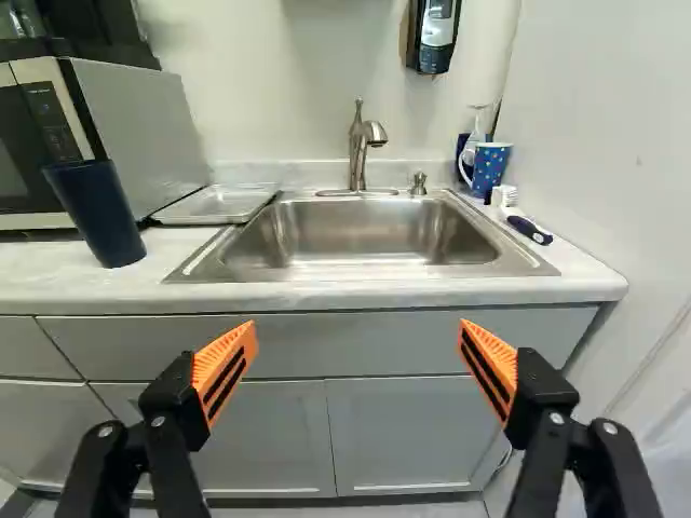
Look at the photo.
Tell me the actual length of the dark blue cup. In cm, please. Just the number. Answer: 17.2
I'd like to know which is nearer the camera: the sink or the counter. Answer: counter
